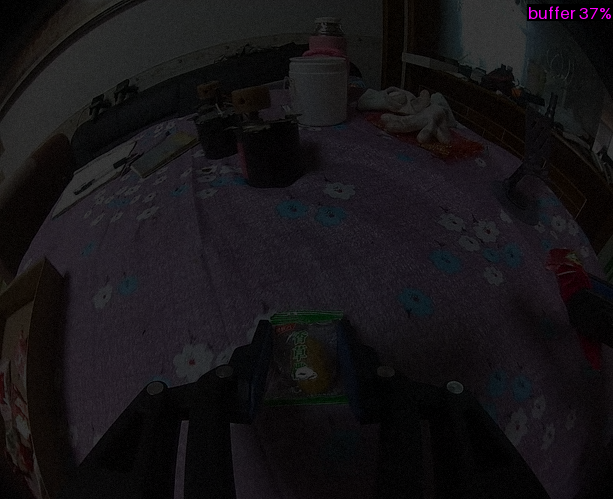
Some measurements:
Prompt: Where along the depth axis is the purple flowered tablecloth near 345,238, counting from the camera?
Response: About 6.6 in from the camera.

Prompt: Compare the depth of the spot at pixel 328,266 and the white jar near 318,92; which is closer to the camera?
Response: The nearer one is the spot at pixel 328,266.

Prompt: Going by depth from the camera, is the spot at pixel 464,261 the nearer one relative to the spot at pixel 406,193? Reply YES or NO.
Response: YES

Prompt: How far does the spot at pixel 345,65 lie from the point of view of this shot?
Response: 9.4 in.

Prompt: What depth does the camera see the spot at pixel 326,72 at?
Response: It's roughly 9.1 in from the lens.

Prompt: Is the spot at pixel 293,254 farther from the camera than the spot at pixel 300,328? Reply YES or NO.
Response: YES

